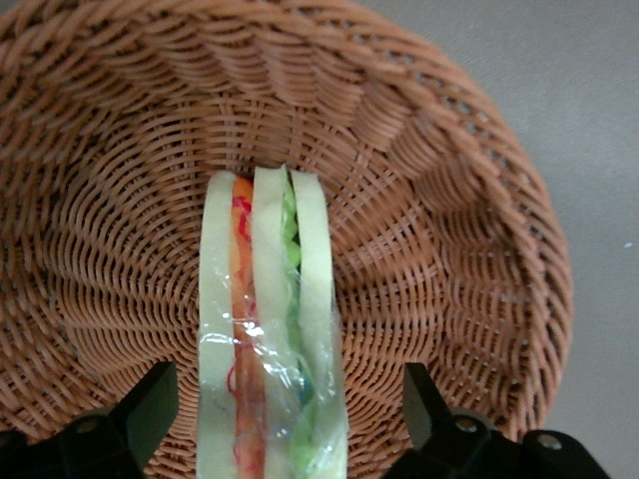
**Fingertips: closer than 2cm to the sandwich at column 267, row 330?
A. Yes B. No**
B

